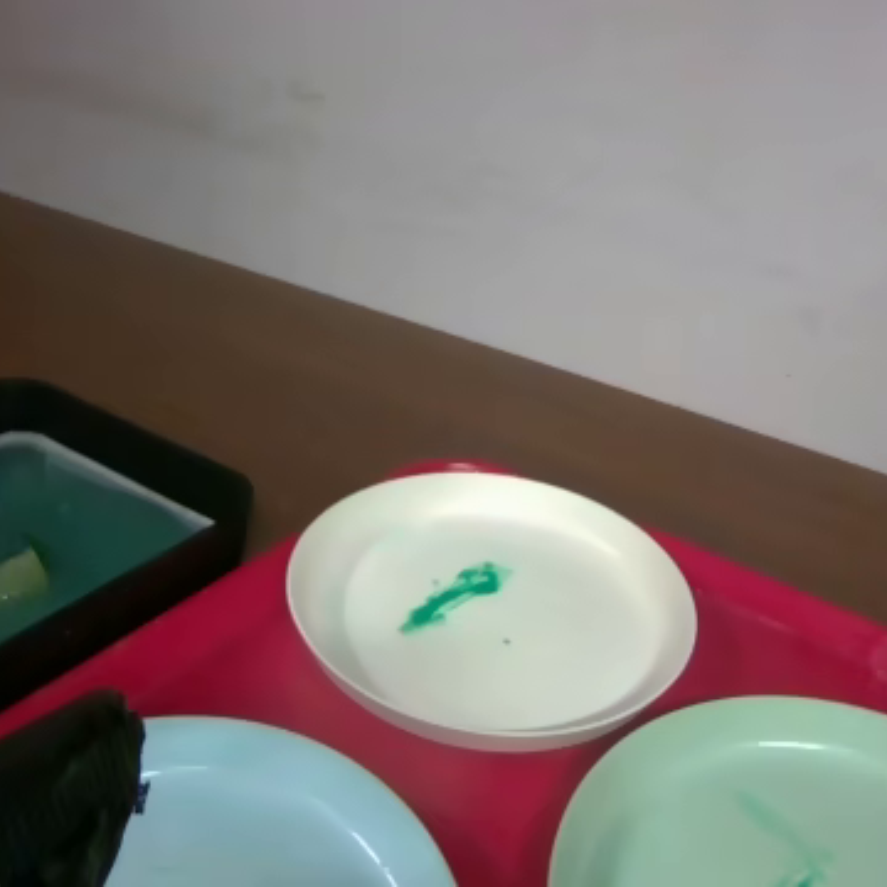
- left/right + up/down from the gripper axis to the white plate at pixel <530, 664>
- Right: 0.6 centimetres and down: 16.7 centimetres
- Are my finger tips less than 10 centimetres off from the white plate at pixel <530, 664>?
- No
